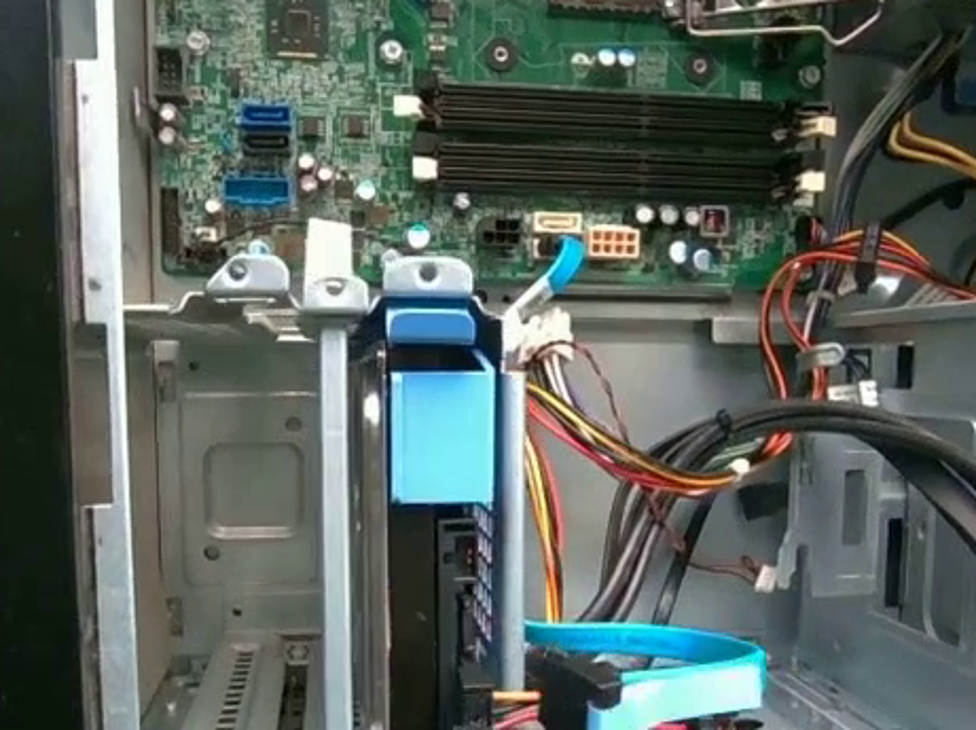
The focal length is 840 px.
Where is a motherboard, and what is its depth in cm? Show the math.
Pixel: (479, 98)
Opposite edges: (153, 115), (818, 115)
Span in pixels = 818 - 153 = 665 px
Real span ≈ 23.6 cm
Distance from the camera = focal length · real span / span in pixels = 840 · 23.6 / 665 = 29.8 cm
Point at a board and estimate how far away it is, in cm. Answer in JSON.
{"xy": [221, 13], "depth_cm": 28.6}
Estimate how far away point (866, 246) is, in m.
0.286
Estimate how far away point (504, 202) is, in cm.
30.4
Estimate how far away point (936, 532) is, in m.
0.308
